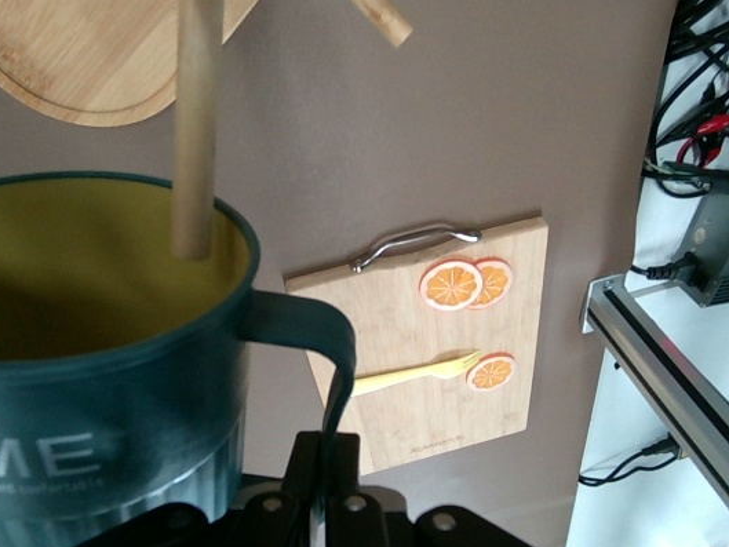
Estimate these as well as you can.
The range from the camera to the peg at (197, 98) is 0.112 meters.
Relative to the spot at pixel (194, 139), the spot at pixel (153, 265) is further back by 0.038 meters.
The picture puts the spot at pixel (299, 391) at a depth of 0.567 meters.
The peg at (197, 98) and the spot at pixel (456, 6) are 0.298 meters apart.
Along the optical axis, the spot at pixel (693, 409) lies beyond the spot at pixel (456, 6) by 0.092 meters.
The estimated depth of the spot at pixel (498, 347) from the camera is 0.568 meters.
